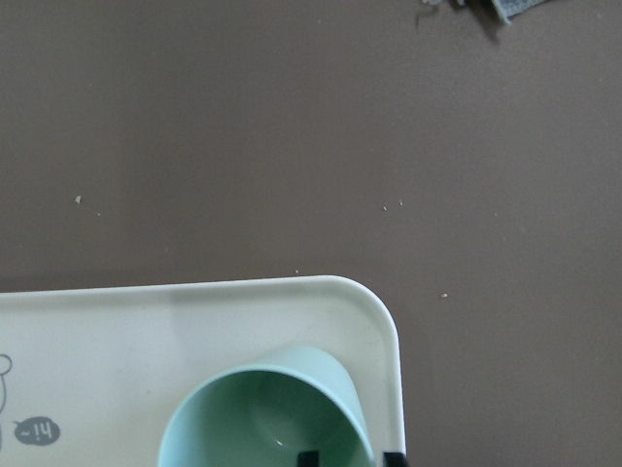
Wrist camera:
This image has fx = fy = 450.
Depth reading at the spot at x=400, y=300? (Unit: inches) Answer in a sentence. The distance between the lens and the spot at x=400, y=300 is 9.1 in.
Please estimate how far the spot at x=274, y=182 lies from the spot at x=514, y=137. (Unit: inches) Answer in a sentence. As the crow flies, the spot at x=274, y=182 to the spot at x=514, y=137 is 4.9 in.
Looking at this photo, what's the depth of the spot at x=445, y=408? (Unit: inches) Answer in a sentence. Measured from the camera, the spot at x=445, y=408 is 8.9 in away.
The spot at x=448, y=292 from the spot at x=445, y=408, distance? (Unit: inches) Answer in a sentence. The distance from the spot at x=448, y=292 to the spot at x=445, y=408 is 2.3 in.
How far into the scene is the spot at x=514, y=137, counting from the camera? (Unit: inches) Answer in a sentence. From where the picture was taken, the spot at x=514, y=137 is about 8.9 in away.
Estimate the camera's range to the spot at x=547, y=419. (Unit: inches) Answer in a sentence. The camera is separated from the spot at x=547, y=419 by 8.6 in.
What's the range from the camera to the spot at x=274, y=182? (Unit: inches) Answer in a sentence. The image puts the spot at x=274, y=182 at a depth of 9.5 in.
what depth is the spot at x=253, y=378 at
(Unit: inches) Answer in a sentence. The z-distance from the camera to the spot at x=253, y=378 is 8.9 in.
